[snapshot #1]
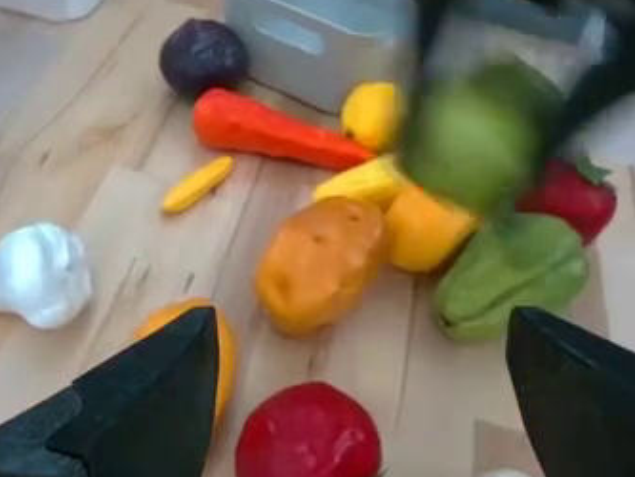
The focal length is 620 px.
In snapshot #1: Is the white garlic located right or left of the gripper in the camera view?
left
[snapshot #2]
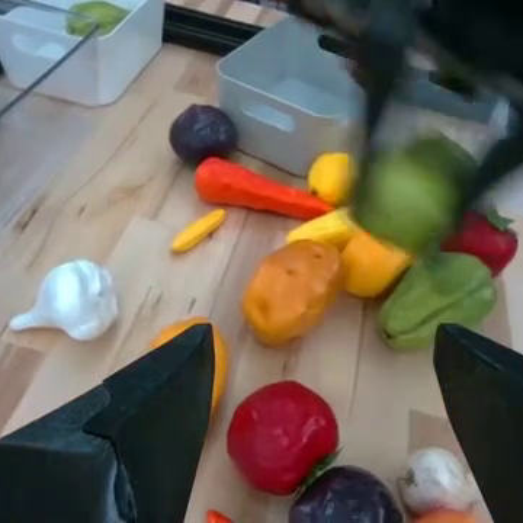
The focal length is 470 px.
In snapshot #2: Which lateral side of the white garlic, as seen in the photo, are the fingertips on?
right
